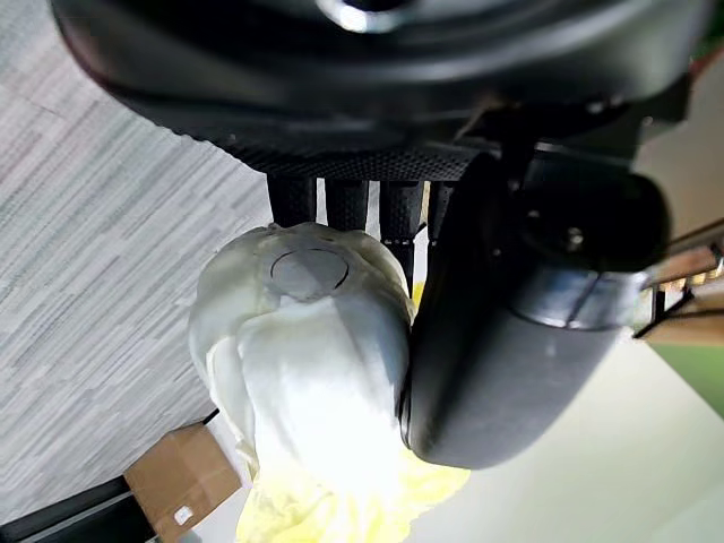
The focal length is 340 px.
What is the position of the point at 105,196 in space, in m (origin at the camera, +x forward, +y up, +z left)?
(0.874, 0.234, 0.700)

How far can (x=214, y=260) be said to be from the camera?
0.304ft

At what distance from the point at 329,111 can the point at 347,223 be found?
3.25 inches

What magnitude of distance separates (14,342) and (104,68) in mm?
1429

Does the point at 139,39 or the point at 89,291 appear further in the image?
the point at 89,291

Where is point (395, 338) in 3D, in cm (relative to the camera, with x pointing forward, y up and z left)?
(7.8, -1.2, -0.4)

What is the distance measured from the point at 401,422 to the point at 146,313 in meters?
1.56

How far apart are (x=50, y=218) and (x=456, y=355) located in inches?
44.17

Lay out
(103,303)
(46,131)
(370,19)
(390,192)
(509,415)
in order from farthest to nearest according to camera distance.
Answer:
(103,303) > (46,131) > (390,192) > (509,415) > (370,19)

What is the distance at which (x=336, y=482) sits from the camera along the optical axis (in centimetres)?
9.2

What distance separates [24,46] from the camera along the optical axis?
57.3 centimetres

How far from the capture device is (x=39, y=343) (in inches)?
42.20

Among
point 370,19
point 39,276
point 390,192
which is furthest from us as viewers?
point 39,276

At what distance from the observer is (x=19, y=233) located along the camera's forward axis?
31.31 inches

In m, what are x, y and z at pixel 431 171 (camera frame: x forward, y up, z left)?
(0.085, 0.029, -0.013)

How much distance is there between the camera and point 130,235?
101.7 cm

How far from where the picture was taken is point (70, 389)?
4.481 feet

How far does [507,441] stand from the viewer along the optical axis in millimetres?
80

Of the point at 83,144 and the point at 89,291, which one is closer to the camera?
the point at 83,144

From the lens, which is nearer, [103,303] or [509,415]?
[509,415]

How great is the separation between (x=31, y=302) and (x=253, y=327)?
1.29 meters

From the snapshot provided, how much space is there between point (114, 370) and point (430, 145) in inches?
74.14

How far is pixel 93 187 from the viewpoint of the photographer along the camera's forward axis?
2.744 ft
